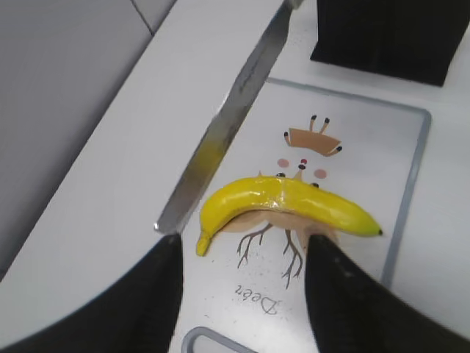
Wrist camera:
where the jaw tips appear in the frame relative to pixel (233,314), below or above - above
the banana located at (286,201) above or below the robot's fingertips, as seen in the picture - above
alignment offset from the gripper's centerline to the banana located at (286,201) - right: 1.8 inches and down: 3.4 inches
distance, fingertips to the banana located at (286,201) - 9.6 inches
